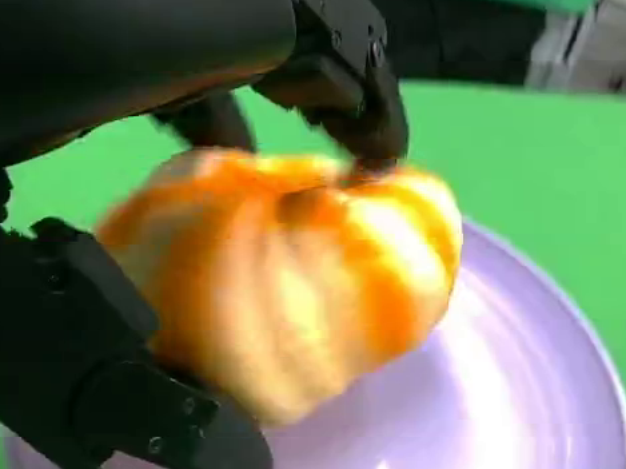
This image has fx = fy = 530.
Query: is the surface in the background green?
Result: yes, the surface is bright green.
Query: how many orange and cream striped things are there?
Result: there's one orange and cream striped thing.
Query: Which is nearer to us in this shot, the surface at (623, 90) or the surface at (110, 201)? Format: JSON
Result: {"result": "surface at (110, 201)"}
Query: What's the range from the camera to the plate at (526, 417)? Report lengths in cm. Format: JSON
Result: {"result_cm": 19}
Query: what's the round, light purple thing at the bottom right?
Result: it looks like a plate.
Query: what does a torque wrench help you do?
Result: it helps you tighten a bolt or nut to a set amount of torque.
